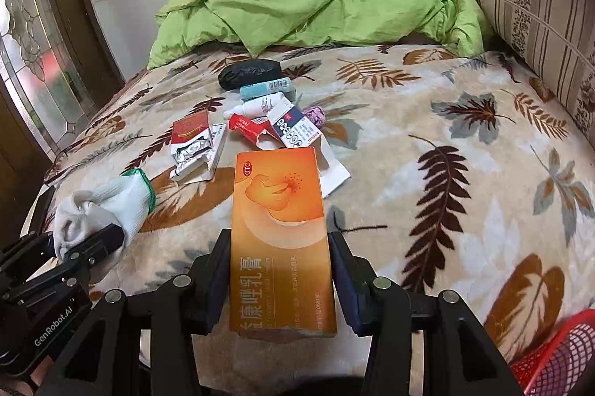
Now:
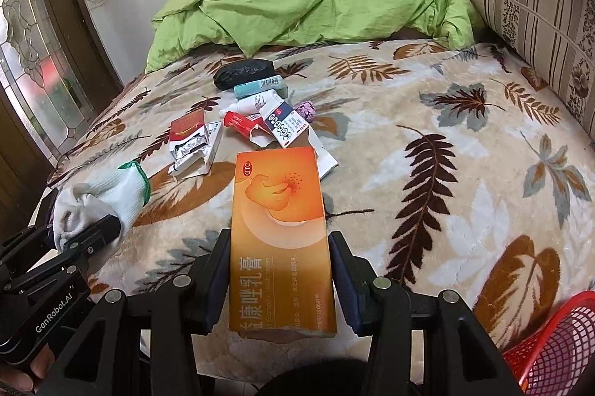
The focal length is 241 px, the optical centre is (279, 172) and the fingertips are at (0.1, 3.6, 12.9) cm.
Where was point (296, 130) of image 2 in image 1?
[308, 138]
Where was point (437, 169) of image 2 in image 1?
[450, 183]
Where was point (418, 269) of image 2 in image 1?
[430, 288]
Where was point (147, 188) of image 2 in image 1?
[151, 197]
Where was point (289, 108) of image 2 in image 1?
[299, 113]
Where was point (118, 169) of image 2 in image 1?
[122, 176]
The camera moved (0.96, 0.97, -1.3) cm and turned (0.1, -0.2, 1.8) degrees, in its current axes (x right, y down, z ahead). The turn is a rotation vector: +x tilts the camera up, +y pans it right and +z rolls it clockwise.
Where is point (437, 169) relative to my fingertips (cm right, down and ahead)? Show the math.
Match in image 1: (450, 183)
Lens distortion: too large to triangulate
Depth by eye ≈ 20.4 cm
Right of the camera ≈ 15.7 cm
Down from the camera ≈ -0.3 cm
From the fingertips = (right, down, depth) - fingertips = (15.7, -0.3, 20.4) - (0.1, 3.6, 12.9) = (15.6, -3.9, 7.5) cm
If I closed now, would that point be between the fingertips? no
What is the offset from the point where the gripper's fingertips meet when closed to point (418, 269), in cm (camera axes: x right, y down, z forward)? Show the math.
Match in image 1: (430, 288)
Lens distortion: too large to triangulate
Depth by eye ≈ 14.7 cm
Right of the camera ≈ 10.3 cm
Down from the camera ≈ 7.3 cm
From the fingertips = (right, down, depth) - fingertips = (10.3, 7.3, 14.7) - (0.1, 3.6, 12.9) = (10.2, 3.7, 1.8) cm
If I closed now, would that point be between the fingertips? no
